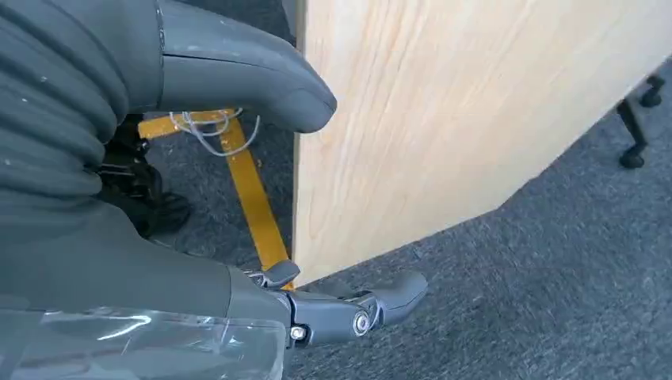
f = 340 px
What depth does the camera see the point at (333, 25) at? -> approximately 21.6 centimetres
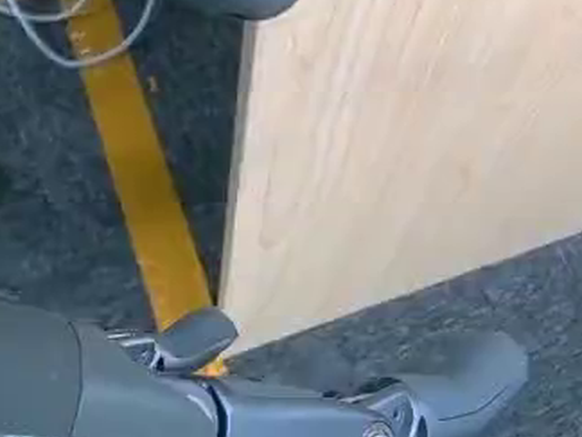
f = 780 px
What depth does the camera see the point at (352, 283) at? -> approximately 72.0 centimetres
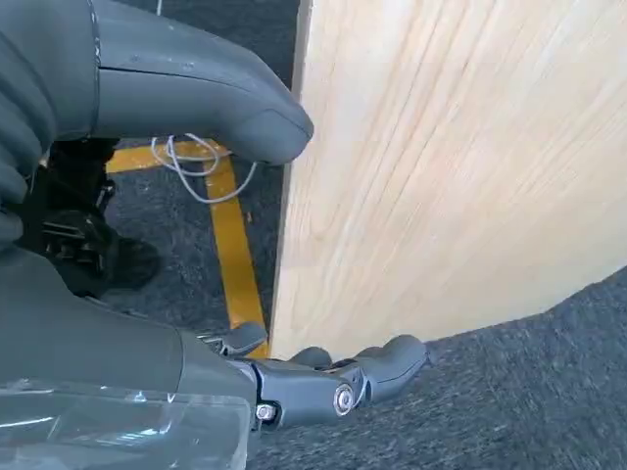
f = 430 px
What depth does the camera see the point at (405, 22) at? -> approximately 17.7 centimetres
